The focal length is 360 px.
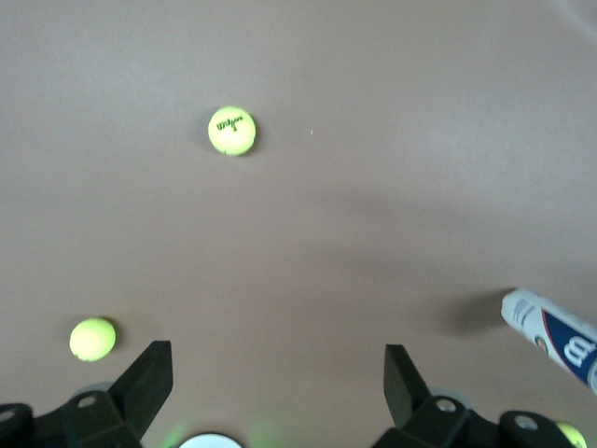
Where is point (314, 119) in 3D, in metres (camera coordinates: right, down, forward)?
(0.021, -0.173, 0.574)

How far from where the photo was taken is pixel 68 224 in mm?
587

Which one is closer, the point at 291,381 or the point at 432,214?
the point at 432,214

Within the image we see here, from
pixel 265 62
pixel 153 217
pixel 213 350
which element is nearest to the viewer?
pixel 265 62

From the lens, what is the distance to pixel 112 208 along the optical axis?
58.6 cm

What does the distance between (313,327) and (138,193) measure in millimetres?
378

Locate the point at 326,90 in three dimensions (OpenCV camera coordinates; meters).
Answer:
(0.040, -0.216, 0.565)

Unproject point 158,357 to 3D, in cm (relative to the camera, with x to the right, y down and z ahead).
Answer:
(-5.5, 5.0, 13.7)

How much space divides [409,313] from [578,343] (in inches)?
9.82

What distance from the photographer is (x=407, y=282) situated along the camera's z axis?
2.127 feet

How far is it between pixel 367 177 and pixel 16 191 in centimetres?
56.6

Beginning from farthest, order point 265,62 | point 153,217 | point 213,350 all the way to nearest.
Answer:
1. point 213,350
2. point 153,217
3. point 265,62

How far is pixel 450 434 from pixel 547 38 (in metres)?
0.688

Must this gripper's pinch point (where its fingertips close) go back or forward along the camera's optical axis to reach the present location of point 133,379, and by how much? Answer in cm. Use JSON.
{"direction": "back", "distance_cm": 4.4}

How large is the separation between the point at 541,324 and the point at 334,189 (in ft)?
1.285

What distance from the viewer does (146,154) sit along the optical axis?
22.43 inches

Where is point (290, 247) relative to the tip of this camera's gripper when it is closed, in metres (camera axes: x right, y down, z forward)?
(-0.008, -0.029, 0.456)

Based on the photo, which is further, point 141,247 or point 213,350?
point 213,350

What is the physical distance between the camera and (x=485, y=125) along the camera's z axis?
0.593 meters

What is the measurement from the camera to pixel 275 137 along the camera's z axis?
1.892ft

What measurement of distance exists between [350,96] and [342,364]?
47.6 centimetres

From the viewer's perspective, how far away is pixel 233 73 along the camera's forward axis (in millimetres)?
551

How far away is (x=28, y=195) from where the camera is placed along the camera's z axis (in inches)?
22.55

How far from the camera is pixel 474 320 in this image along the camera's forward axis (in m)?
0.675

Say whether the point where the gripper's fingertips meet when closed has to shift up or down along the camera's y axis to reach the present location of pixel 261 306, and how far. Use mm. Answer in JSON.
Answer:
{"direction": "down", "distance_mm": 77}

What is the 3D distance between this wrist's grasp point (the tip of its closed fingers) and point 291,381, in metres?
0.563

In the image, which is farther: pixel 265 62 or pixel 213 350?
pixel 213 350
